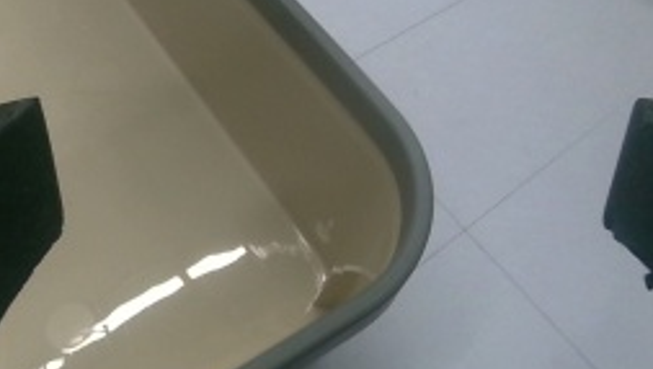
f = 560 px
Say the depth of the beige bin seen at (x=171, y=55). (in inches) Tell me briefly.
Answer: The camera sees the beige bin seen at (x=171, y=55) at a depth of 9.6 inches.
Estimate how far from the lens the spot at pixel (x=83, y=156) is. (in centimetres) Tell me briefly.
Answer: The depth of the spot at pixel (x=83, y=156) is 22.0 centimetres.
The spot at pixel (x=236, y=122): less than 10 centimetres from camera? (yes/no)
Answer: no
